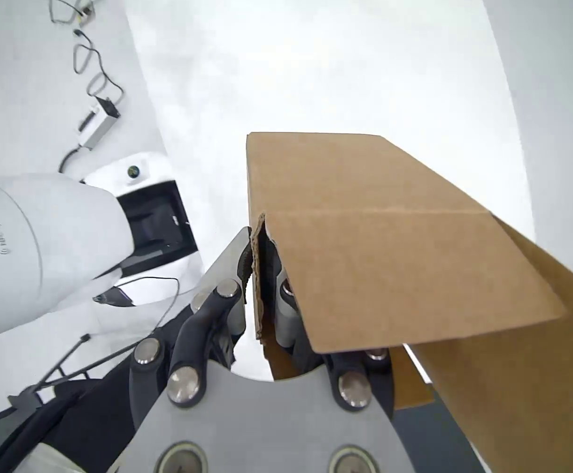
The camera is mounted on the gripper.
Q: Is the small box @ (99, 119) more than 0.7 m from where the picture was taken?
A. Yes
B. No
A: A
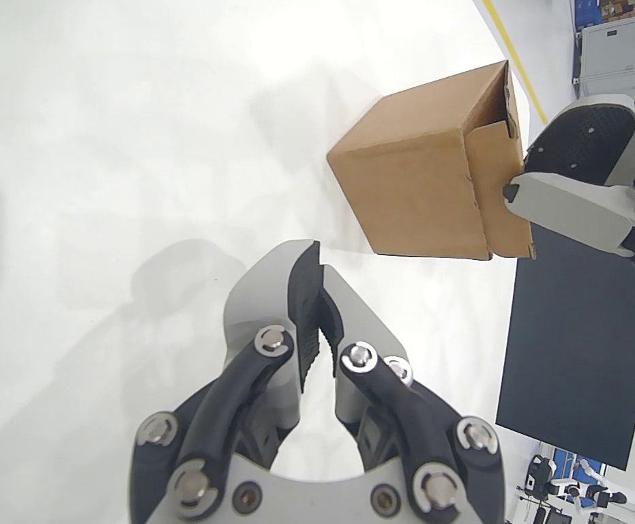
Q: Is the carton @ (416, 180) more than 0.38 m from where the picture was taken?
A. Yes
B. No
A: B
